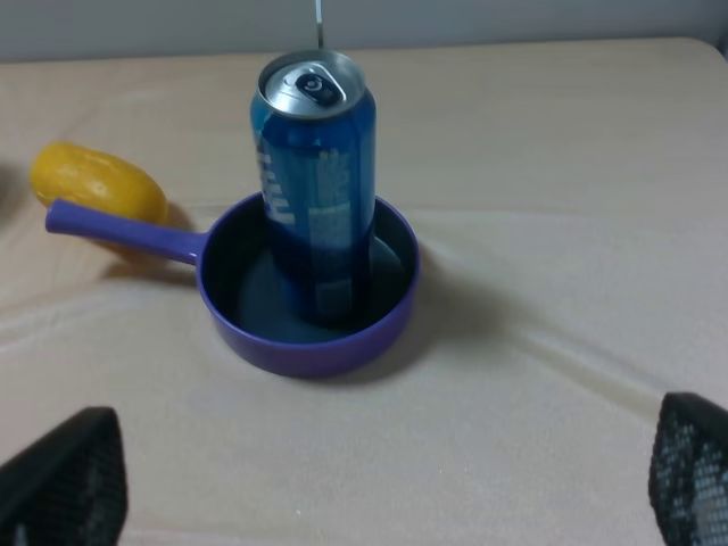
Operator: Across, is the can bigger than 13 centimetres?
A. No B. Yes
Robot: A.
